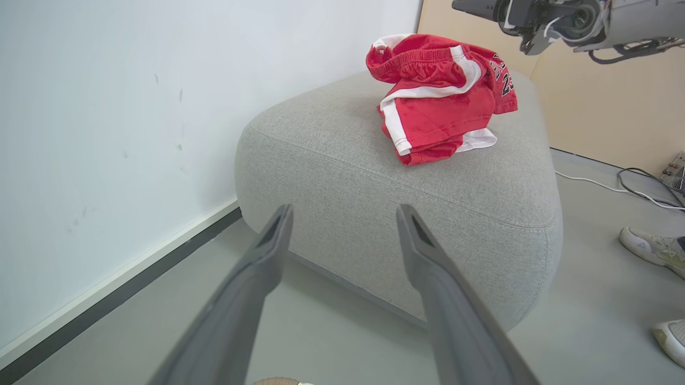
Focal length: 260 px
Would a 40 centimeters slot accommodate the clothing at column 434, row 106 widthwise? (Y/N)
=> Y.
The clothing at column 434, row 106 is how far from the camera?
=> Maybe 35.0 centimeters.
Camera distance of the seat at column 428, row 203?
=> Roughly 34.6 centimeters.
